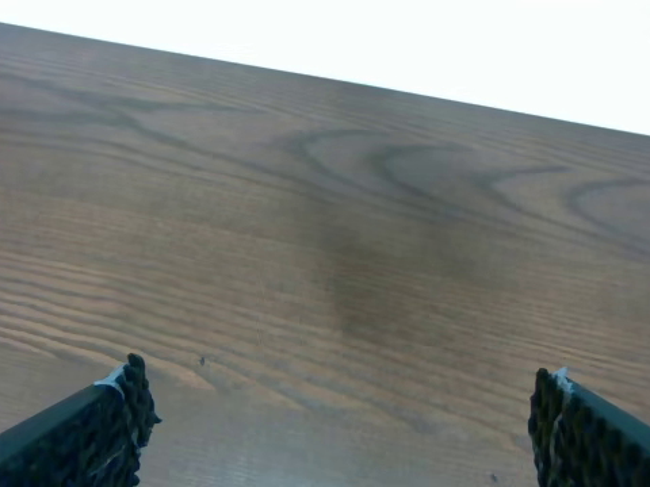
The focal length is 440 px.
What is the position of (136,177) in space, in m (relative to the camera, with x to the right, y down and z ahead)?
(-0.187, -0.065, 0.444)

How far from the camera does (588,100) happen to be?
448 millimetres

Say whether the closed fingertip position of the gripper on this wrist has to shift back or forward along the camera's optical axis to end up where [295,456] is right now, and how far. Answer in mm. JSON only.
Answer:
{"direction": "forward", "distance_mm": 243}

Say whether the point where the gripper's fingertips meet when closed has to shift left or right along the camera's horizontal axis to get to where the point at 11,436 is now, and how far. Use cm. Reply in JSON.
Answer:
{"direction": "left", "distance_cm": 5.1}

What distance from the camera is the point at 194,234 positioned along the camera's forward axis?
0.418 m

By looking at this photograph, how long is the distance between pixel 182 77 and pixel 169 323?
0.282 meters

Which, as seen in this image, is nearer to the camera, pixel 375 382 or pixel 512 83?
pixel 375 382

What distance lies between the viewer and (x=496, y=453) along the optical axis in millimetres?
338

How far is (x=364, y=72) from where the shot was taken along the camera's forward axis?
48.0cm

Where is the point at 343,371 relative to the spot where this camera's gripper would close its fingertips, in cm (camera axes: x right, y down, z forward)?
(1.2, 7.2, 27.0)

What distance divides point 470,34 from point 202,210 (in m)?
0.306

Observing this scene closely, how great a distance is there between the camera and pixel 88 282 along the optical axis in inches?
15.67

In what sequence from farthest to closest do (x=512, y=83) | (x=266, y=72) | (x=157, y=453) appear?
1. (x=266, y=72)
2. (x=512, y=83)
3. (x=157, y=453)

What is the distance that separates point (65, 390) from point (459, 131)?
441 mm

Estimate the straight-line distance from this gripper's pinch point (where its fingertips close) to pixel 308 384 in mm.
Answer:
279

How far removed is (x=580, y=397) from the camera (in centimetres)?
8.3

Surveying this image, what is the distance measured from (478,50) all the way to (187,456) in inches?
17.47

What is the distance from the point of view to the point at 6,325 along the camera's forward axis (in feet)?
1.252

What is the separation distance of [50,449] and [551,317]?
40.0 cm

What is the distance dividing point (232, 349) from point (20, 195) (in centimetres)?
26.2

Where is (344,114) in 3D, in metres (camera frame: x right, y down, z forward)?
(0.022, -0.141, 0.479)

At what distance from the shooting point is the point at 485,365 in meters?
0.367

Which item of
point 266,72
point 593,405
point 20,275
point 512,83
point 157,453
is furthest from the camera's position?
point 266,72

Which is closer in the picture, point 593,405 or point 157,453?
point 593,405

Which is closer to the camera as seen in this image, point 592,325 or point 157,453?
point 157,453

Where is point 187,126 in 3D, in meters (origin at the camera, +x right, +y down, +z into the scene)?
(-0.145, -0.124, 0.472)

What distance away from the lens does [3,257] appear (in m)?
0.408
